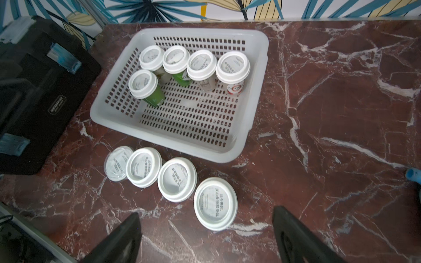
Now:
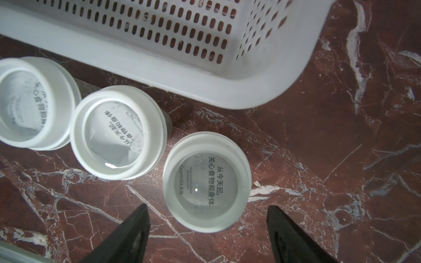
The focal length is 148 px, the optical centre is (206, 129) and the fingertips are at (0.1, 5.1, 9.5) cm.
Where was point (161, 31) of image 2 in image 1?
[196, 133]
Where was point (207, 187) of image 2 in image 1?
[215, 206]
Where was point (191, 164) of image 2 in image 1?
[207, 193]
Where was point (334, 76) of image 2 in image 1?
[287, 151]
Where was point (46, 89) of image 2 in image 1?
[152, 159]
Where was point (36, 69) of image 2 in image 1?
[150, 151]
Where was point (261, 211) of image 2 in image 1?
[257, 245]
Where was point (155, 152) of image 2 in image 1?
[191, 186]
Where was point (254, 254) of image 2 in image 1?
out of view
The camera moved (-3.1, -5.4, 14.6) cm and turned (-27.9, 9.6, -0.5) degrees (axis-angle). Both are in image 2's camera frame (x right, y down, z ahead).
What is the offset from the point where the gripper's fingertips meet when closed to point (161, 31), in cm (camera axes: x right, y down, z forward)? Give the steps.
In image 1: (196, 133)
Lens distortion: small, but non-square pixels can throw off triangulation
Depth by eye ≈ 17.2 cm
Right of the camera ≈ -5.3 cm
Down from the camera ≈ -10.6 cm
Offset = (right, down, depth) - fingertips = (-5.3, -10.6, 17.2) - (0.1, 5.1, 9.5) = (-5.4, -15.7, 7.7) cm
Is that point where the fingertips would close? no
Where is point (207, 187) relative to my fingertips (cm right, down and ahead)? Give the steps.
In image 1: (215, 206)
Lens distortion: small, but non-square pixels can throw off triangulation
Depth by eye ≈ 12.1 cm
Right of the camera ≈ 0.0 cm
Down from the camera ≈ 4.5 cm
Offset = (right, down, depth) - fingertips = (0.0, 4.5, 12.1) - (0.1, 5.1, 9.5) = (-0.1, -0.6, 2.6) cm
Is that point where the fingertips would close? no
